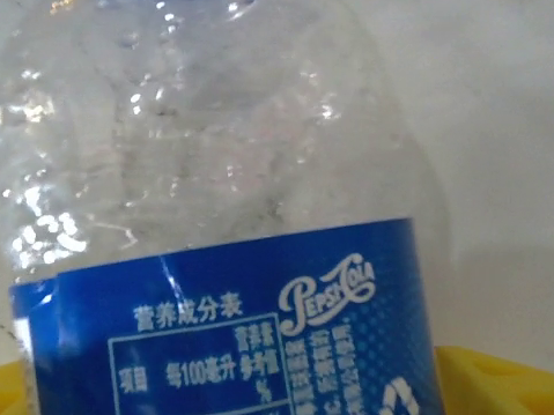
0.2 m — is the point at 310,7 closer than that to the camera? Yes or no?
Yes

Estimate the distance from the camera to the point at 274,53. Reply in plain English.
About 0.100 m.

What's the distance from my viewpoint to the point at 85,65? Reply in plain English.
Somewhere near 0.097 m.

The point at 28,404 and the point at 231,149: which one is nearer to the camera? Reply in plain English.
It's the point at 28,404.

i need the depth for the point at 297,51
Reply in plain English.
Its depth is about 0.101 m.

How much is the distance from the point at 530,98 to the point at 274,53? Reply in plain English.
I'd say 0.059 m.

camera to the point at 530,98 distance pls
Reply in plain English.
The depth is 0.103 m.

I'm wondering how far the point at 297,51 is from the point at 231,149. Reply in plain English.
About 0.027 m apart.

